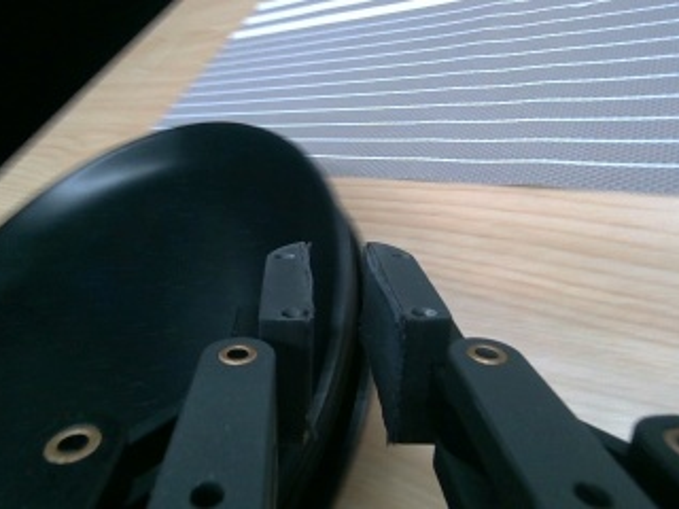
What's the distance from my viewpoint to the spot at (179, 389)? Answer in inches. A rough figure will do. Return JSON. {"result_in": 6}
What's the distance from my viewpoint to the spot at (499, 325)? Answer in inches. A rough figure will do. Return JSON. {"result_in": 6}
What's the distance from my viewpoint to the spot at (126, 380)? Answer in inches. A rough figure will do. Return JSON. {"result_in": 7}
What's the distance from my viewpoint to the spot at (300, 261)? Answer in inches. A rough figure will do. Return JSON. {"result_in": 4}
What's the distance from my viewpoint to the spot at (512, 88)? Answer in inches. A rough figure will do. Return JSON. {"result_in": 9}
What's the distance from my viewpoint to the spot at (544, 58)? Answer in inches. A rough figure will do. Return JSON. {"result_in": 9}
